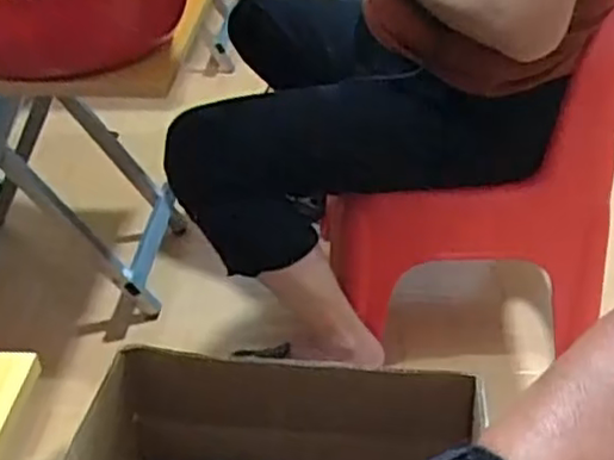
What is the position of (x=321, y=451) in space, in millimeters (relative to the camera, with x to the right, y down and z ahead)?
(16, 240, 838)

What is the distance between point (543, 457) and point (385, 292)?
2.524 feet

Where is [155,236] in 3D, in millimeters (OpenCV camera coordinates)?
(-259, 11, 1337)

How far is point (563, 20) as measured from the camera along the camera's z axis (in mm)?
784

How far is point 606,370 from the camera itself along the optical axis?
0.296 metres

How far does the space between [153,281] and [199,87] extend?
72.0 cm

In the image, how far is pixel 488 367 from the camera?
1.116 m

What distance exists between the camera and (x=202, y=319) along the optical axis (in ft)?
4.071

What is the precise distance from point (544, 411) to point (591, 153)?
0.778 meters

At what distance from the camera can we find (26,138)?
123.5 centimetres

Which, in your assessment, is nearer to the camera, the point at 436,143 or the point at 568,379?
the point at 568,379

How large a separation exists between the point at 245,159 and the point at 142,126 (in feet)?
2.747

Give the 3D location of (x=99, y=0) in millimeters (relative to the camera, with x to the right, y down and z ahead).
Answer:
(-178, -197, 669)

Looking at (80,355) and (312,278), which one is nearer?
(312,278)

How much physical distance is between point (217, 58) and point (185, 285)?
2.249 feet

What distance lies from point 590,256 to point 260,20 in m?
0.588

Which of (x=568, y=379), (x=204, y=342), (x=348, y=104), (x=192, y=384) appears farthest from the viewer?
(x=204, y=342)

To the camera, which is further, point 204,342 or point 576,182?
point 204,342

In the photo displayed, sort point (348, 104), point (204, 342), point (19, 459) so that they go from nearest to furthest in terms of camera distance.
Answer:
point (348, 104) → point (19, 459) → point (204, 342)

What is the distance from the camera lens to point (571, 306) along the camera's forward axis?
1.108 meters

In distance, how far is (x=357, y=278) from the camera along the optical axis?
102.9cm

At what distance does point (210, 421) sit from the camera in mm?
820

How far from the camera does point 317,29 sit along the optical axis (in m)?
1.075
